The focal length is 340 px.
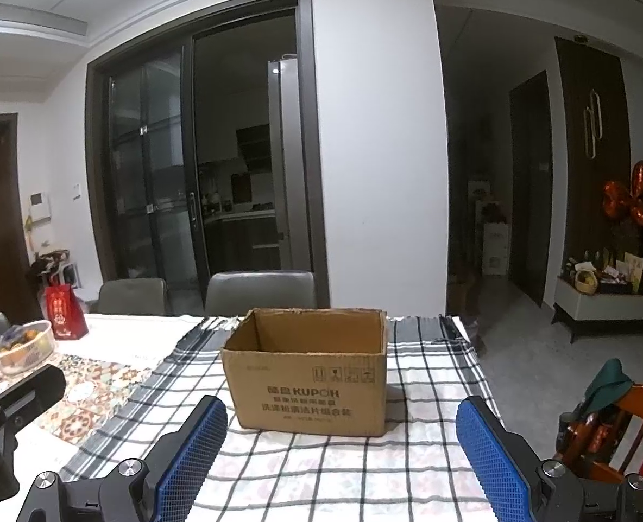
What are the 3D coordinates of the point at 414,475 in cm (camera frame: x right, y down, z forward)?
(12.0, 27.7, 35.9)

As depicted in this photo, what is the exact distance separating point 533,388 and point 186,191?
88.12 inches

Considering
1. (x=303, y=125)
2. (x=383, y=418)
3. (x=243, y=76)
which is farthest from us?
(x=243, y=76)

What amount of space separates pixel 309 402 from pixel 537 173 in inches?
118.95

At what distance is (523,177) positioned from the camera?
287.1 cm

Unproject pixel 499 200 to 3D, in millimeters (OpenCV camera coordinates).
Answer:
(1973, -735, 3356)

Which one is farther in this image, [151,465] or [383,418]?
[383,418]

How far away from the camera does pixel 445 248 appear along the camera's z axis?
1532 millimetres

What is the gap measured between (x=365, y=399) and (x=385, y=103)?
137.4 centimetres

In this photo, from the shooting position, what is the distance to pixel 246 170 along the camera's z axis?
155.27 inches

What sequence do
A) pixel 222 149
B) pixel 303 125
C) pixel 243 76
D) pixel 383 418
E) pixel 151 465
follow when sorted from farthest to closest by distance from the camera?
pixel 222 149, pixel 243 76, pixel 303 125, pixel 383 418, pixel 151 465

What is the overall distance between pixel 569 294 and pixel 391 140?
1671 mm

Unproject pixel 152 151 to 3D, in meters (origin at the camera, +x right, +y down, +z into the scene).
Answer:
(-1.029, -0.696, 1.787)

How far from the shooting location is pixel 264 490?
356 millimetres

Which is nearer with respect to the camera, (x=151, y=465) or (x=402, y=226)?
(x=151, y=465)

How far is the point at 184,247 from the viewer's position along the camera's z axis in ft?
6.28

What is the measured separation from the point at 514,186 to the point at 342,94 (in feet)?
7.97

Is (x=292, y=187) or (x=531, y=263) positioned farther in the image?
(x=531, y=263)

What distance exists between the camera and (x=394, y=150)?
4.798 feet

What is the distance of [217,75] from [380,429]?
152.13 inches

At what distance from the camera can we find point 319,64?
1.42 m

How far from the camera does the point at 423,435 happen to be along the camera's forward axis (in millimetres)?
431

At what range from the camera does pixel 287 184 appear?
1804mm
